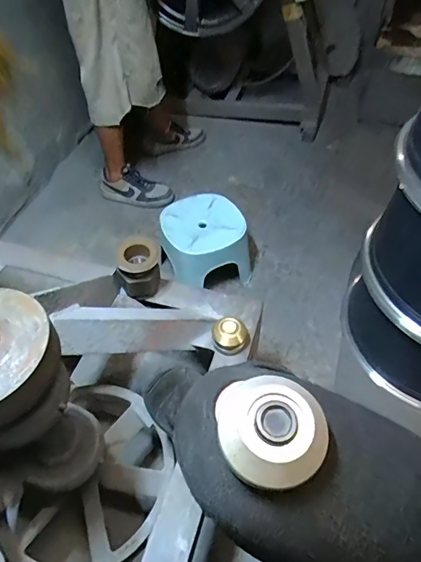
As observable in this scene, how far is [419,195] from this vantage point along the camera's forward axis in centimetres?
68.1

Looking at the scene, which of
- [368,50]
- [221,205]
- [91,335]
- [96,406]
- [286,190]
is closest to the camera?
[91,335]

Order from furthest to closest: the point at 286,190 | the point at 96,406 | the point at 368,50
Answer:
the point at 368,50 > the point at 286,190 > the point at 96,406

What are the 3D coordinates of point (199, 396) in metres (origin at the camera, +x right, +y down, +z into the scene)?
(-0.007, 0.078, 0.283)

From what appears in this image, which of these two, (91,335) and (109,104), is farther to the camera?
(109,104)

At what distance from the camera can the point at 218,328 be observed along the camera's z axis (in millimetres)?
739

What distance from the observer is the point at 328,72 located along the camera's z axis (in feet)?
5.53

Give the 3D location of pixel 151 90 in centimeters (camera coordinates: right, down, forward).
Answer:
(-16.0, -51.4, 112.2)

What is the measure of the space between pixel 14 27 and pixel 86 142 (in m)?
0.40

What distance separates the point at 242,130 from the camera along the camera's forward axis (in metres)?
1.67

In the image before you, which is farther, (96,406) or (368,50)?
(368,50)

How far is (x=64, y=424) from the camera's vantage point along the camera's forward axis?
24.91 inches

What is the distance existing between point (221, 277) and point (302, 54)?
87.3cm

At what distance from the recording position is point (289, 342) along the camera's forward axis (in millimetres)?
1105

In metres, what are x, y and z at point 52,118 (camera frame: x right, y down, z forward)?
(-0.562, -0.578, 1.479)

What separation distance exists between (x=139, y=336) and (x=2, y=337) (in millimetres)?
308

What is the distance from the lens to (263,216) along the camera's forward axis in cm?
140.2

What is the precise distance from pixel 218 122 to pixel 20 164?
0.77m

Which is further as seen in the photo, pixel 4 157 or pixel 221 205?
pixel 4 157

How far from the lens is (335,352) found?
105.3 centimetres

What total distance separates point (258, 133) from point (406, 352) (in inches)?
41.93

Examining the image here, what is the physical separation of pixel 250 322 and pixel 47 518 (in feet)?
1.57

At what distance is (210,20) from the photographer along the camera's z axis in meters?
1.21
